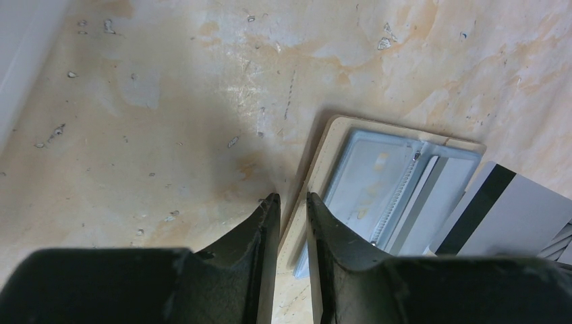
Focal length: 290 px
### Is the surface at (509, 138) farther from the camera than the surface at (315, 160)? Yes or no?
yes

### The surface at (300, 51) — depth, in cm? No need to be exact.
12

### How far does the surface at (413, 115) lie from the point of view of this shot, in cm? No need to be exact.
17

### Can you tell how much farther the camera is from the surface at (218, 92) than from the surface at (221, 259), in cm? No need to be exact.
5

### Need depth of the surface at (29, 189) from the camera. I need it in cm. No need to be exact.
10

### What's the as-the-crow-flies distance from the surface at (221, 259) to the surface at (509, 138), in cm? No need to be exact.
27

